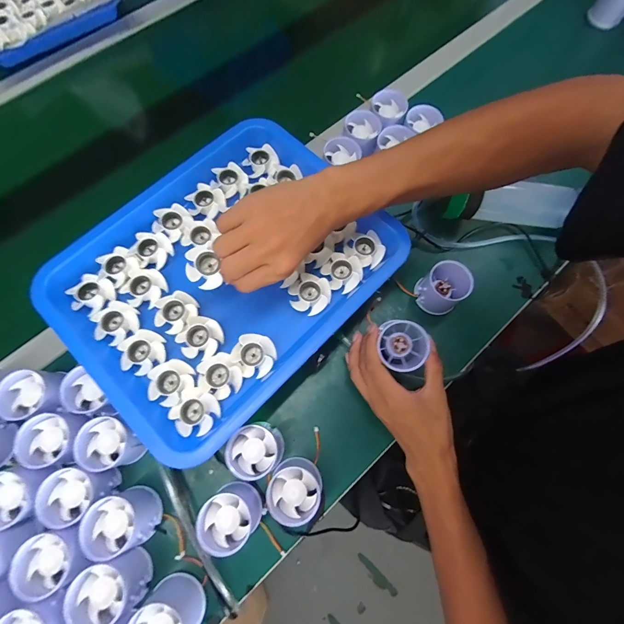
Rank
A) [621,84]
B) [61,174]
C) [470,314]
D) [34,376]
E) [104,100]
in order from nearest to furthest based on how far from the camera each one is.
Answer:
1. [621,84]
2. [34,376]
3. [470,314]
4. [104,100]
5. [61,174]

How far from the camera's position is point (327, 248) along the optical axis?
0.354 meters

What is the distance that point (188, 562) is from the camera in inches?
13.32

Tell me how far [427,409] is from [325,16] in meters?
1.217

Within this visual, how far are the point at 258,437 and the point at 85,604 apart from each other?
210mm

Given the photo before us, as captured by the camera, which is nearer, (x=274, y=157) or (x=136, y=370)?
(x=136, y=370)

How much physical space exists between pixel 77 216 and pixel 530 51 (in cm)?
131.1

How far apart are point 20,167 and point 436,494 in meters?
1.233

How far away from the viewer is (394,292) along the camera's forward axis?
42.5cm

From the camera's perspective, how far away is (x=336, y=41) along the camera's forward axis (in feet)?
3.469

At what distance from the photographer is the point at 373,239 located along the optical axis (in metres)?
0.361

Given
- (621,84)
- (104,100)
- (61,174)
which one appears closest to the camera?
(621,84)

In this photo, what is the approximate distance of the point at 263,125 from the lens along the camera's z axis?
1.272 feet

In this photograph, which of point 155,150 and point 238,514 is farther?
point 155,150

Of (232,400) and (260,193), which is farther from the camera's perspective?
(232,400)

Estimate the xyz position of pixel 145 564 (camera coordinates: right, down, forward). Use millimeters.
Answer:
(-170, 258, 328)

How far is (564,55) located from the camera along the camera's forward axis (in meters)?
0.663

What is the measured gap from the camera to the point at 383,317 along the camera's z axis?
41.7 centimetres

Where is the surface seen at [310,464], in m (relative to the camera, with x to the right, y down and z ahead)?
(-0.002, 0.173, 0.363)

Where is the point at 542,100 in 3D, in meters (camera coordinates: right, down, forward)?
(0.187, -0.172, 0.261)

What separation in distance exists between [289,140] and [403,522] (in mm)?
555

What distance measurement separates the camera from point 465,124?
10.81 inches

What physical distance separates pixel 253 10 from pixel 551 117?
42.78 inches
